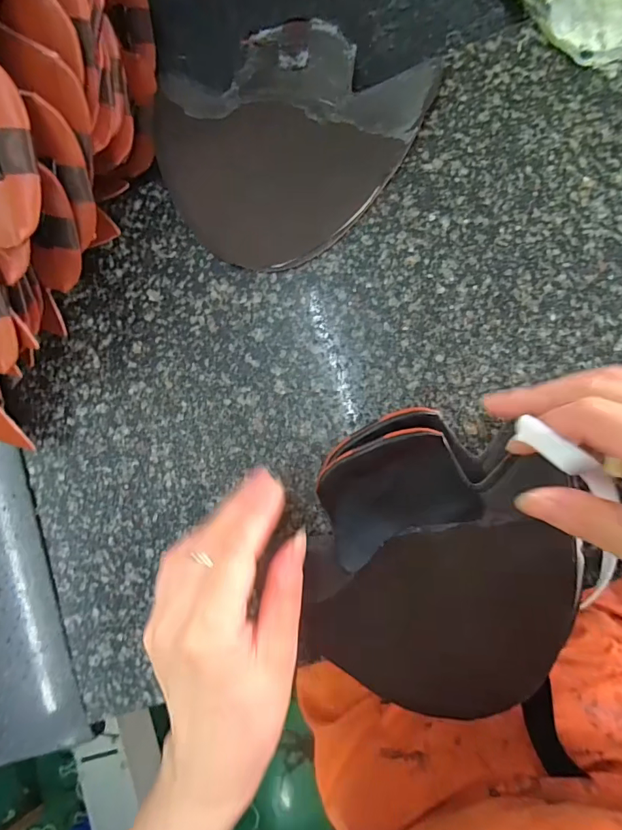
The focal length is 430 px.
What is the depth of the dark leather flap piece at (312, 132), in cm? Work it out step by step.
Endpoints: (156, 97), (436, 96)
Actual size ≈ 19.1 cm
Size in pixels = sqrt((436 - 156)^2 + (97 - 96)^2) = 280 px
Depth = focal length * actual size / size in pixels = 430 * 19.1 / 280 = 29.3 cm
